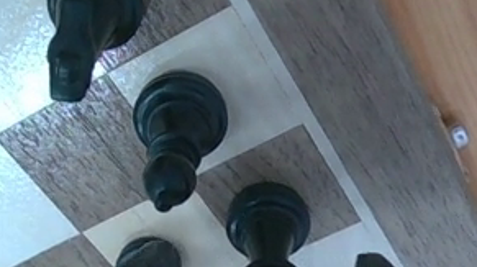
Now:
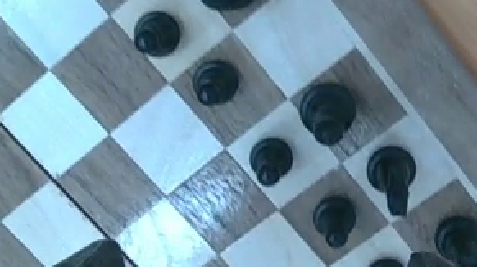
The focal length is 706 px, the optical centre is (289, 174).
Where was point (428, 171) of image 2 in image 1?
out of view
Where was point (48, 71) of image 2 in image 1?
out of view
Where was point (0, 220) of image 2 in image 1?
out of view
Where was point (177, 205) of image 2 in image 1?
out of view
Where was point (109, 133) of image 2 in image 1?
out of view
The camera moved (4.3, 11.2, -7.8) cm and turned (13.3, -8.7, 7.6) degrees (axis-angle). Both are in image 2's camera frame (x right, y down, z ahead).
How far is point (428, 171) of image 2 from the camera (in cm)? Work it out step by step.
Match in image 1: out of view, so can't triangulate
Estimated depth ≈ 25.8 cm
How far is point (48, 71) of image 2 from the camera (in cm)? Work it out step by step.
Match in image 1: out of view, so can't triangulate
Estimated depth ≈ 25.0 cm
